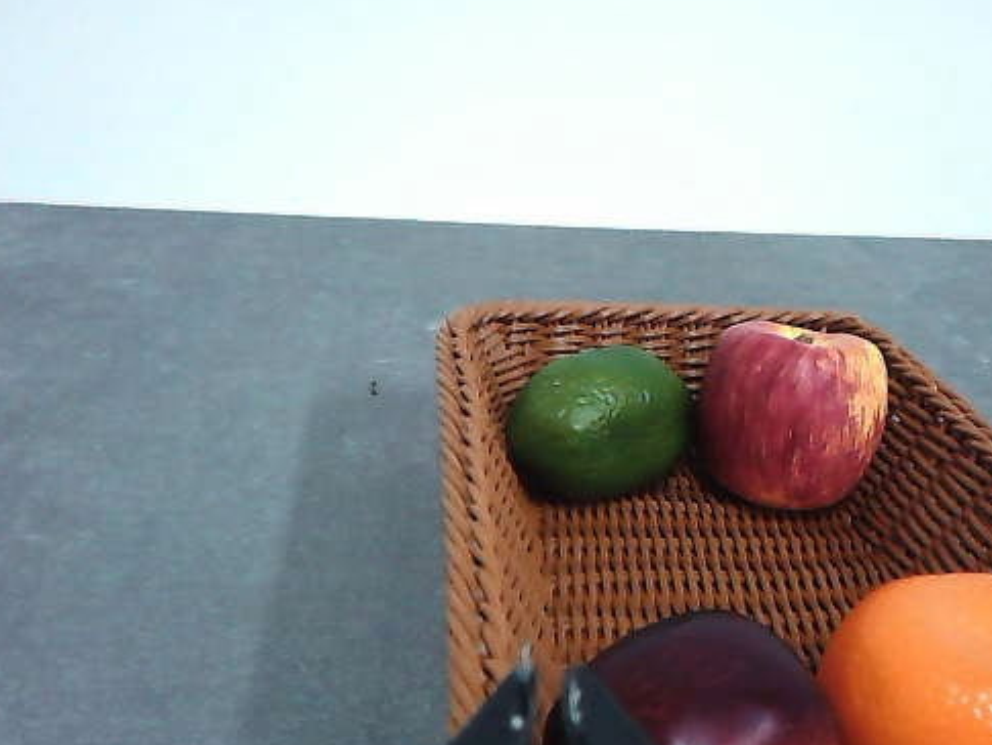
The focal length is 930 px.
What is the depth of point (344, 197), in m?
0.699
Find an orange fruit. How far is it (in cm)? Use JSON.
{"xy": [986, 709], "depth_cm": 21.1}
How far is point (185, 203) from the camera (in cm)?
68.7
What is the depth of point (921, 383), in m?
0.366
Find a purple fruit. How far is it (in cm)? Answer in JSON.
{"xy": [727, 727], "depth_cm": 19.8}
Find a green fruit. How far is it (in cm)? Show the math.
Location: (598, 418)
Edge pixels: (510, 446), (691, 400)
Apparent size = sqrt((691 - 510)**2 + (446 - 400)**2) = 187 px
True size ~ 7.3 cm
Depth = focal length * true size / apparent size = 930 * 7.3 / 187 = 36.3 cm
